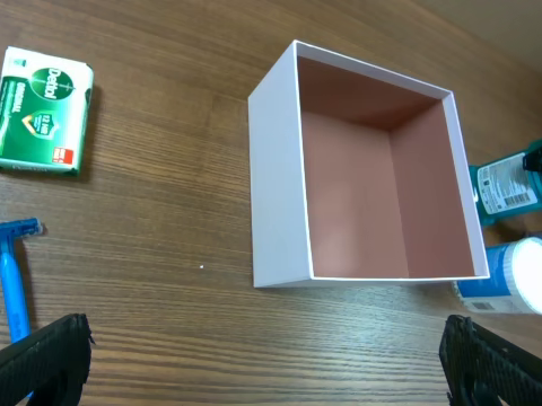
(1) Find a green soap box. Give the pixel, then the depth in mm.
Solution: (38, 111), 252 millimeters
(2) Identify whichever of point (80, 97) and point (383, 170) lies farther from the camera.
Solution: point (383, 170)
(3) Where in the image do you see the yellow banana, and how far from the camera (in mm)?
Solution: Not in frame
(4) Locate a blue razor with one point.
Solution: (10, 276)
